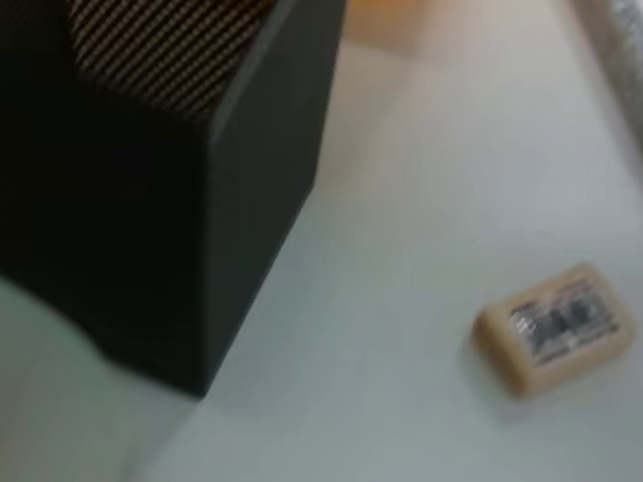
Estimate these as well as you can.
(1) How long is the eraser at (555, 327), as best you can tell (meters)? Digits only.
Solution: 0.04
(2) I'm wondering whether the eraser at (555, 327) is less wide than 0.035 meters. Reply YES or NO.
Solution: YES
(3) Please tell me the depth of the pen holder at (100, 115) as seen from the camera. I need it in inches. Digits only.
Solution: 7
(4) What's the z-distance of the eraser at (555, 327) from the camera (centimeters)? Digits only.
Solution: 27
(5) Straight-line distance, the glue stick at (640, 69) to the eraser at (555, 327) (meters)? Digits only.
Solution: 0.09
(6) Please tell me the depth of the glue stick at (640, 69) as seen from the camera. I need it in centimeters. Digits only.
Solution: 31
